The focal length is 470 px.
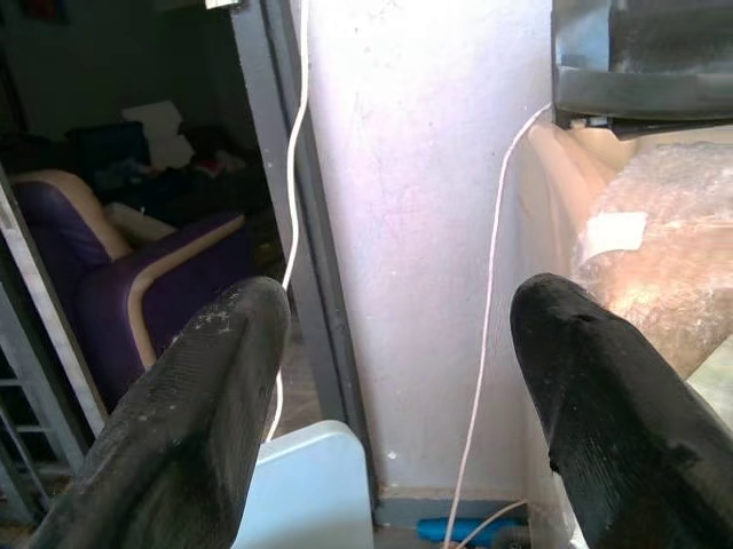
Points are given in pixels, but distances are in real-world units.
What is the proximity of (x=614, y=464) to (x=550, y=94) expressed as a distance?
0.670 m

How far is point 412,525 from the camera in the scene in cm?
97.2

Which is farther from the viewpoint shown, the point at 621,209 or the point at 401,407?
the point at 401,407

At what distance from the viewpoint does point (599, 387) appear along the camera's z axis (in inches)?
2.63

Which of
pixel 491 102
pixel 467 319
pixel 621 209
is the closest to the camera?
pixel 621 209

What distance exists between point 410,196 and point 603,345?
0.724m

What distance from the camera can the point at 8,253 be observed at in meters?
1.022

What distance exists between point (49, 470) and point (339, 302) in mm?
923

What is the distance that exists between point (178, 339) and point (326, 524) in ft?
1.467

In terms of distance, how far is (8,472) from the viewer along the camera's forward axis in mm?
1093

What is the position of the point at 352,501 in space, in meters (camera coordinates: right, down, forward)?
(-0.017, 0.224, 0.456)

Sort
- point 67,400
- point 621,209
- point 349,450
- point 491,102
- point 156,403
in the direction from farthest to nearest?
point 67,400 > point 491,102 > point 349,450 > point 621,209 > point 156,403

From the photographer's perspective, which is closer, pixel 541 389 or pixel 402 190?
pixel 541 389

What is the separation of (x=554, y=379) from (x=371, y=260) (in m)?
0.758

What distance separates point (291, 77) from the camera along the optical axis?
0.680 metres

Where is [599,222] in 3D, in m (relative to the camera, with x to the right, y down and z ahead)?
(0.138, -0.031, 0.276)

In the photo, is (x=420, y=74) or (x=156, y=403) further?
(x=420, y=74)

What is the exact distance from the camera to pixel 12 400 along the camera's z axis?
1.089 meters

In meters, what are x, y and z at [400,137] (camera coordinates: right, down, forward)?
(0.049, -0.218, 0.738)

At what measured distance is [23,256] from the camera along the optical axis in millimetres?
1035

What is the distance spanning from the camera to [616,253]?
260mm

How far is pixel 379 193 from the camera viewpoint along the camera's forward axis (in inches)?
31.00

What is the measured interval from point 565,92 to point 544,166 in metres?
0.099
